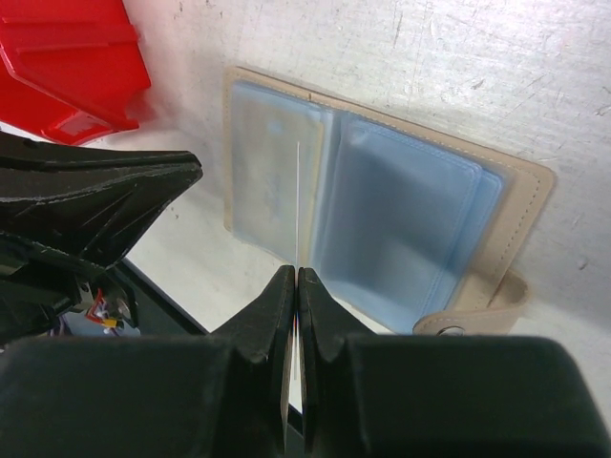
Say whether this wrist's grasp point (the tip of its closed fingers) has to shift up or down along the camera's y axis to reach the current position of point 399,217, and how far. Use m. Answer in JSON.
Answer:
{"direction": "up", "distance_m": 0.023}

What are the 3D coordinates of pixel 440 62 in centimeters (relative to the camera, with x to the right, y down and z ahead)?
(4.8, -5.8, 13.2)

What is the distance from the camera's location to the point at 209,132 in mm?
234

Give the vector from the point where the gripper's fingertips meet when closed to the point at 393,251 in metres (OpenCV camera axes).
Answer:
(0.044, -0.008, 0.020)

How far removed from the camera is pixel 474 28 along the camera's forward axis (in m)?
0.121

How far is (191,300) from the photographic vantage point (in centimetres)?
35.4

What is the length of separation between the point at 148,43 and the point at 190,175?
3.78 inches

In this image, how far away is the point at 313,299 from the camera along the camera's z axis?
4.16 inches

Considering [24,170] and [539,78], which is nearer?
[539,78]

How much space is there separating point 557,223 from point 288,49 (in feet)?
0.431

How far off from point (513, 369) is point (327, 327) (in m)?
0.056

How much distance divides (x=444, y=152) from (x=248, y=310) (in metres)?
0.095

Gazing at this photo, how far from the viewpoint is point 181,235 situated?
0.313 metres

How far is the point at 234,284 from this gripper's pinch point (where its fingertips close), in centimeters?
15.1

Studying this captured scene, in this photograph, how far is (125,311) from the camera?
46.9 cm

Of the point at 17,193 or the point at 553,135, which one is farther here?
the point at 17,193

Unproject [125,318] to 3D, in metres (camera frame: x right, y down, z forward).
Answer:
(-0.229, 0.117, 0.481)

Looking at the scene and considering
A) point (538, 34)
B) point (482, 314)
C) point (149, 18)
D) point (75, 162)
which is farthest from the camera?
point (149, 18)

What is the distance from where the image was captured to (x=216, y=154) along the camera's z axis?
238 mm

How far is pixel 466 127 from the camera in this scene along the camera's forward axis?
0.443 feet

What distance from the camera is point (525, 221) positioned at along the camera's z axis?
132 mm

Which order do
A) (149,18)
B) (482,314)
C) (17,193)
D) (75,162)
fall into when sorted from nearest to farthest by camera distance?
(482,314), (17,193), (75,162), (149,18)

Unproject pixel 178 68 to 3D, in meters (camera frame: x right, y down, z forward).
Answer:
(-0.077, -0.098, 0.229)

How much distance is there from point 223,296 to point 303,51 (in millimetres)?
205

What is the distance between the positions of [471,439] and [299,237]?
18.8 cm

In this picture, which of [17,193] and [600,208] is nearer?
[600,208]

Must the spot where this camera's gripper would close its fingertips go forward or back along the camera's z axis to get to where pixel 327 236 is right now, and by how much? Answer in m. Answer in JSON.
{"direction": "forward", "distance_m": 0.046}
